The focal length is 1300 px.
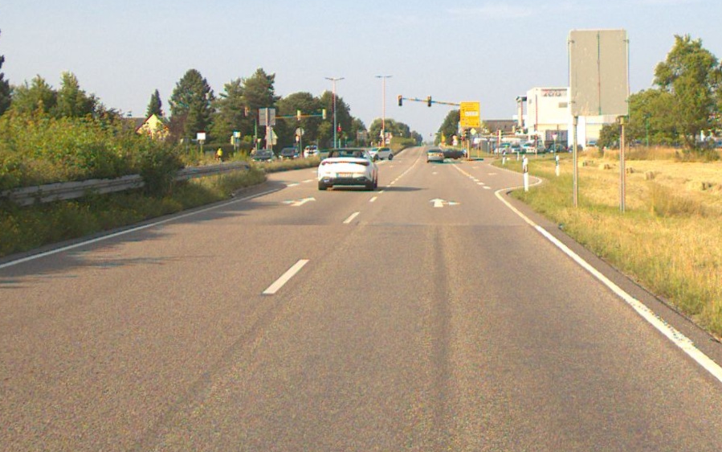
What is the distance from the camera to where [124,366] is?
9.17 m

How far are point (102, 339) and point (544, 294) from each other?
4.97 meters

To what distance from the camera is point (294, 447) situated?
6.73 metres

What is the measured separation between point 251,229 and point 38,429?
16.3 metres

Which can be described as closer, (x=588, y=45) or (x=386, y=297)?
(x=386, y=297)

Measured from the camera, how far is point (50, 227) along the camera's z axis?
809 inches

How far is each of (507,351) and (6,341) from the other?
150 inches

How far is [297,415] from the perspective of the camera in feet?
24.9

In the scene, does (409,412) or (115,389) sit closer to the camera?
(409,412)

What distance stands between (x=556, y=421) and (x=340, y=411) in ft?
4.09

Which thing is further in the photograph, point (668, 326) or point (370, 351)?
point (668, 326)

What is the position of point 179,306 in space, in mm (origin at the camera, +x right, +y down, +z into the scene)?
(-1691, 716, 12420)

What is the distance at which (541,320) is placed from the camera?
11454 millimetres

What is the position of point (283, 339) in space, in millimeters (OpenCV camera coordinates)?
(-603, 843, 10372)

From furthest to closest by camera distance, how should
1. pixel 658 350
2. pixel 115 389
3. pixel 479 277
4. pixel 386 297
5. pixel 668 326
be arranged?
pixel 479 277 → pixel 386 297 → pixel 668 326 → pixel 658 350 → pixel 115 389

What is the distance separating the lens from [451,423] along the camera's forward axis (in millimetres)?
7239

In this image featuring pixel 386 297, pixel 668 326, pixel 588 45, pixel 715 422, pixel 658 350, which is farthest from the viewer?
pixel 588 45

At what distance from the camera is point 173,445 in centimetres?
682

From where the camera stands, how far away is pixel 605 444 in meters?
6.75

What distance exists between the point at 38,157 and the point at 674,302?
14942mm

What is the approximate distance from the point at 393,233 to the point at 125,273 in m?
7.83

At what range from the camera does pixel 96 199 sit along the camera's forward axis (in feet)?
81.1

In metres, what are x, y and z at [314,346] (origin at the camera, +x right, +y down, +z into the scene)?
(-0.36, 0.88, 10.18)
